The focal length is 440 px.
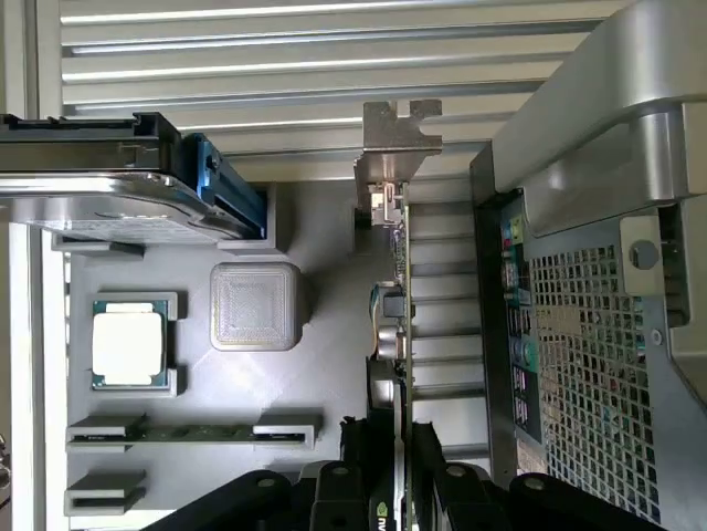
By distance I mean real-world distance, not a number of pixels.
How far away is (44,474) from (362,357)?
22.3 cm

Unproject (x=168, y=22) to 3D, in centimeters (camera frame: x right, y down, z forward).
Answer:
(-12.6, -17.0, 29.5)

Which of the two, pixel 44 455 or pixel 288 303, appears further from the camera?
pixel 44 455

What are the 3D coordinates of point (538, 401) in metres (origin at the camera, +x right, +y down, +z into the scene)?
(0.098, 0.069, 0.228)

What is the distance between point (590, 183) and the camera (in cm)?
16.2

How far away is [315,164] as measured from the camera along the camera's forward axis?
0.952ft

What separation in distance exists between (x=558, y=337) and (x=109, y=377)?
255 mm

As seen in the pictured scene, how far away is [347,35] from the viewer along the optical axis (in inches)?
11.61

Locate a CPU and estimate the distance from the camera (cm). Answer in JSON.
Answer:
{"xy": [130, 344], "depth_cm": 26.3}

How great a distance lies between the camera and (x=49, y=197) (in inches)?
5.65

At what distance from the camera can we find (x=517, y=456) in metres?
0.26

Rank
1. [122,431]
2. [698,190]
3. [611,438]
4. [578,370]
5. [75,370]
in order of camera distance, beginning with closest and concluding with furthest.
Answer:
[698,190], [611,438], [578,370], [122,431], [75,370]

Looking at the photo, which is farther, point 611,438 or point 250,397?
point 250,397

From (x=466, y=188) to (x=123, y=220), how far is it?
0.21 meters

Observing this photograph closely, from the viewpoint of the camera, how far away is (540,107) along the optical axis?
17.5cm

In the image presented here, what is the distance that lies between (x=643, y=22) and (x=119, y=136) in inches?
6.19

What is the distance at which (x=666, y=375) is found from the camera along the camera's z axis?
0.429 ft

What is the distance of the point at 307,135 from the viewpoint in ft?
0.96
